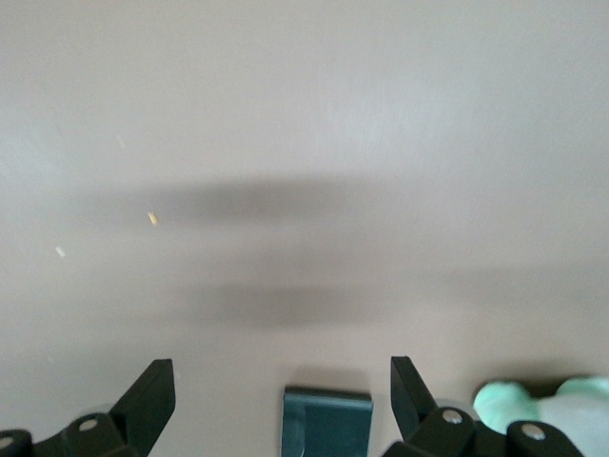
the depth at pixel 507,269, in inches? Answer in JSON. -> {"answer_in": 10.4}
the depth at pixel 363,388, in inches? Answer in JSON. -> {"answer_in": 11.5}
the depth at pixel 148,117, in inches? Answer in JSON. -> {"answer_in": 10.3}
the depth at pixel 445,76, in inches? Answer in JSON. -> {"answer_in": 9.6}
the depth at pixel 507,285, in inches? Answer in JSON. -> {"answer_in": 10.5}
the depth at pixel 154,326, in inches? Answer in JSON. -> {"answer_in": 11.5}
